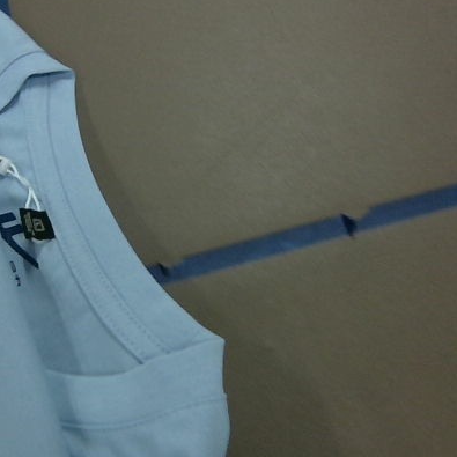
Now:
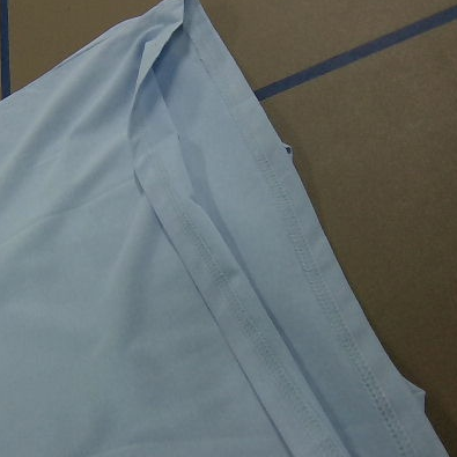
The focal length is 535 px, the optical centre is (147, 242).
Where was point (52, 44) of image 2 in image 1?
[76, 3]
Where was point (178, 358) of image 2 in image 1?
out of view
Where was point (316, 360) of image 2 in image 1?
out of view
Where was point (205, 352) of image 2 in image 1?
out of view
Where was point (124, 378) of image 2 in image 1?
out of view
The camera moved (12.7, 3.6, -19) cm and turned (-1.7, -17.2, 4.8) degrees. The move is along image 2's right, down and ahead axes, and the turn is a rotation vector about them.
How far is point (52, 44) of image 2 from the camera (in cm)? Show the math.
In image 1: (76, 3)
Lens distortion: small
With the camera's turn undone = (76, 3) rotated by (1.7, 17.2, -4.8) degrees = (217, -16)
Parallax in x = 217 - 52 = 165 px
Pixels from centre = 217 - 147 = 70 px
Depth = (focal length · move right - pixels from centre · move ahead) / parallax = (535 · 12.7 - 70 · (-19)) / 165 = (6794.5 - (-1330)) / 165 = 8124.5 / 165 = 49.2 cm
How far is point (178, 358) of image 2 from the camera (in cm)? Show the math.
In image 1: out of view, so can't triangulate
Depth ≈ 31.5 cm
